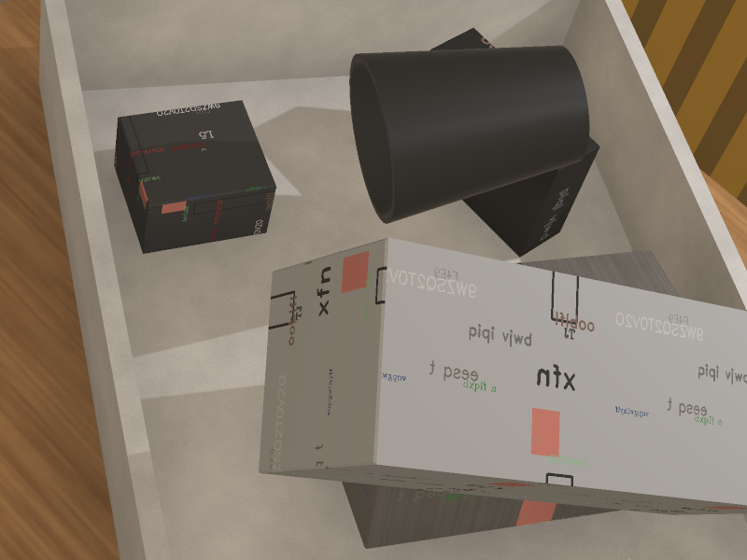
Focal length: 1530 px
The box at column 503, row 383 lies at roughly 52.4 cm from the camera.
Of the cup at column 462, row 122 and the spot at column 325, row 204, the more distant from the viewpoint is the spot at column 325, row 204.
The distance between the lens and the spot at column 598, row 88 is 82.7 cm.
The distance between the lens and the spot at column 260, row 344 is 72.7 cm.
The spot at column 154, row 365 sits deeper in the scene than the spot at column 519, row 406, by 18.4 cm.
The estimated distance from the box at column 503, row 383 to the cup at column 462, row 122 is 18.4 cm.
The distance from the camera to the spot at column 113, row 117 is 79.3 cm.
